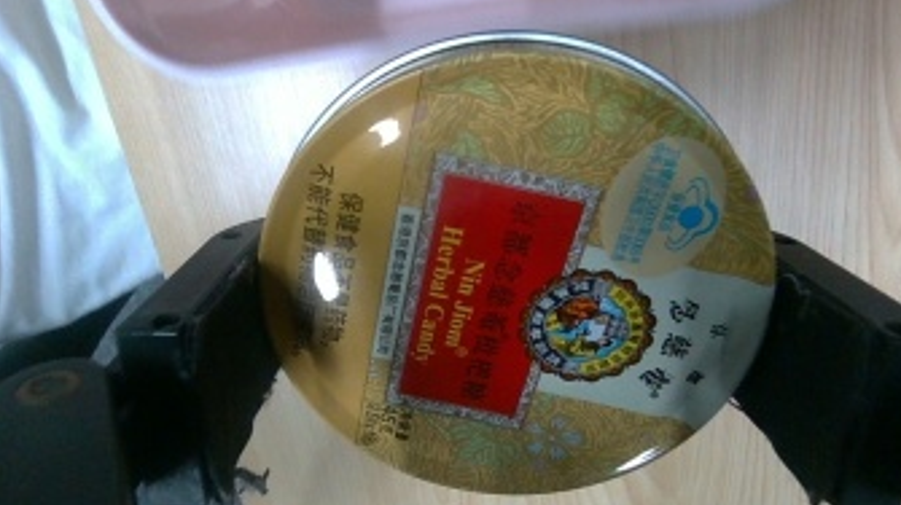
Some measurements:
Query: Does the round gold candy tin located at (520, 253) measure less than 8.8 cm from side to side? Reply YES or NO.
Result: YES.
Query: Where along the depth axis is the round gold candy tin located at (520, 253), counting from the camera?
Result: 7.7 cm.
